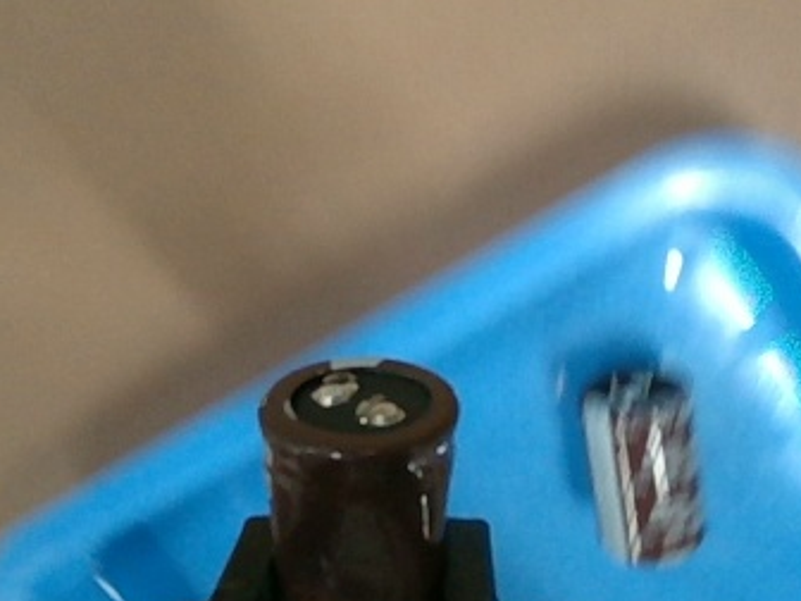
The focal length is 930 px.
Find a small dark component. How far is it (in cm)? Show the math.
Pixel: (644, 468)
Edge pixels: (632, 368), (653, 563)
Apparent size = √((653 - 632)² + (563 - 368)²) = 196 px
Real size ≈ 5.2 cm
Depth = focal length · real size / apparent size = 930 · 5.2 / 196 = 24.7 cm
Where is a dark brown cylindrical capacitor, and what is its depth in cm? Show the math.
Pixel: (358, 544)
Edge pixels: (277, 571), (442, 571)
Apparent size = 442 - 277 = 165 px
Real size ≈ 2.5 cm
Depth = focal length · real size / apparent size = 930 · 2.5 / 165 = 14.1 cm
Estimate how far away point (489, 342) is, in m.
0.259
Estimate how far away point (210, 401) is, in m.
0.270
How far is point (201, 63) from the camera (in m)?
0.243
